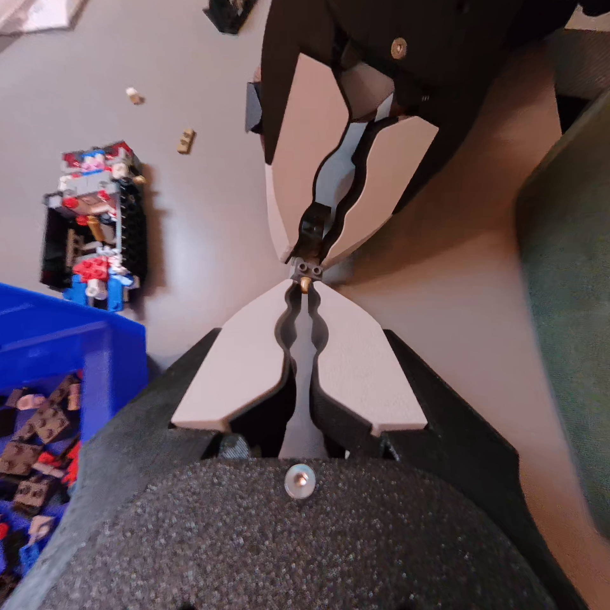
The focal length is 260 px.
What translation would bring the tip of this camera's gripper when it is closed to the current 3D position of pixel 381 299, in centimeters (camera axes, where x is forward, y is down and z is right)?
(2.6, 0.6, 5.2)

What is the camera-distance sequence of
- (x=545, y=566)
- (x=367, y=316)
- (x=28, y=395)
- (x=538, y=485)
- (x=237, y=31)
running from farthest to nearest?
(x=237, y=31) > (x=28, y=395) > (x=538, y=485) > (x=367, y=316) > (x=545, y=566)

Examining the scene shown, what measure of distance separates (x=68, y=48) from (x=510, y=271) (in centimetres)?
46.0

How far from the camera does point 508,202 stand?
182mm

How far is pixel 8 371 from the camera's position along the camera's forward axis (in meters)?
0.143

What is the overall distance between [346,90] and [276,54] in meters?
0.037

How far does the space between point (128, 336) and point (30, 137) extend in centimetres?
25.1

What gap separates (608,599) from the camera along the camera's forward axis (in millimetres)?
120

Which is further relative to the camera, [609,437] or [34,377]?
[34,377]

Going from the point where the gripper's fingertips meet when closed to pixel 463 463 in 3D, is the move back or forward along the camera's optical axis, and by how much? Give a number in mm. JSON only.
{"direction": "back", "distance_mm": 87}

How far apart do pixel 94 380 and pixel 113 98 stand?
272 millimetres

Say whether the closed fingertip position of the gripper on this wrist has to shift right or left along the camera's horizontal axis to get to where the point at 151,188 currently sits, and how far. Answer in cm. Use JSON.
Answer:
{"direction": "left", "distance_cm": 12.4}

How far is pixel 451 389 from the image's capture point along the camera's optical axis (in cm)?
7.2

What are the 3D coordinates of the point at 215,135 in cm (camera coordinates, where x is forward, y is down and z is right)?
(21.8, -14.4, -7.6)

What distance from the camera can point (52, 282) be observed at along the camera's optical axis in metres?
0.166

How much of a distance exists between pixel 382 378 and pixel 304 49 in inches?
4.78

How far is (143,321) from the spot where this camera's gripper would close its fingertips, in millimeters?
117

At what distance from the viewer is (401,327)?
163mm

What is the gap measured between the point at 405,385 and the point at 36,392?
224 mm

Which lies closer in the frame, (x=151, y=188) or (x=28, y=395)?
(x=28, y=395)

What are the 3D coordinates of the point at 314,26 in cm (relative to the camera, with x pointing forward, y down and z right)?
(9.2, -10.0, 0.3)

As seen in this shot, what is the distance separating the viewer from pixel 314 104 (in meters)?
0.106

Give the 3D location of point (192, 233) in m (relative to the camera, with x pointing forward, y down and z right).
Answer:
(0.193, -0.054, -0.085)

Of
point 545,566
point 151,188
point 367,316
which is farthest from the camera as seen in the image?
point 151,188

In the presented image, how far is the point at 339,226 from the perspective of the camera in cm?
14.3

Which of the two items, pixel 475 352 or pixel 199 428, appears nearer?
pixel 199 428

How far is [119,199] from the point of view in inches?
6.84
